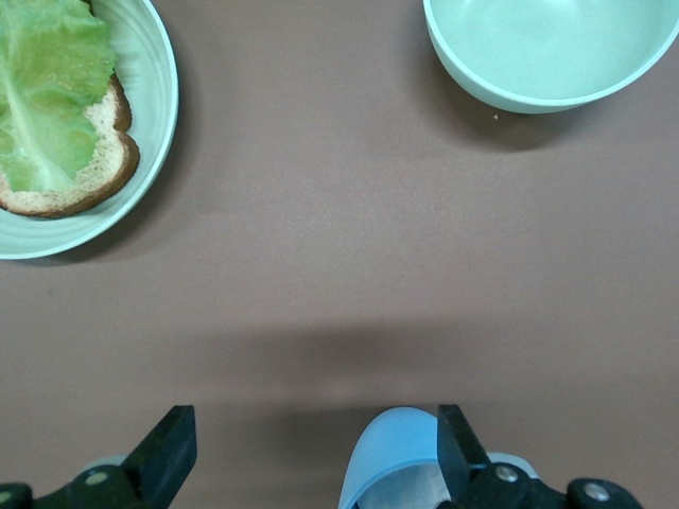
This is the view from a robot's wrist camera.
Depth reading at the mint-green bowl at (552, 64) (centimeters)? -> about 24.8 centimetres
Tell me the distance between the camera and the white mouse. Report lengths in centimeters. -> no white mouse visible
how far point (342, 85) from point (196, 30)
Report lengths in centimeters. -> about 10.4 centimetres
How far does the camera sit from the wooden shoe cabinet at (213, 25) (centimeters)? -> no wooden shoe cabinet in view
